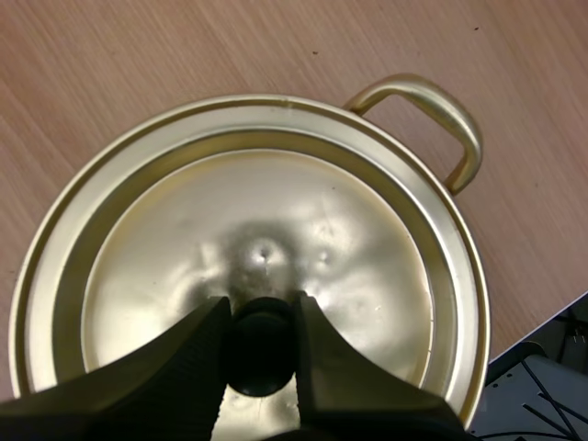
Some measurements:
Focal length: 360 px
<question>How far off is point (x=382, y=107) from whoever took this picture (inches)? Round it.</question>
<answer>8 inches</answer>
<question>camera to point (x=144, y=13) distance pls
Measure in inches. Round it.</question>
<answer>8 inches</answer>
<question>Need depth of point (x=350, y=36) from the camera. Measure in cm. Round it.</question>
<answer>21 centimetres</answer>
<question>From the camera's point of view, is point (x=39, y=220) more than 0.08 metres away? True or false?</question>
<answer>true</answer>
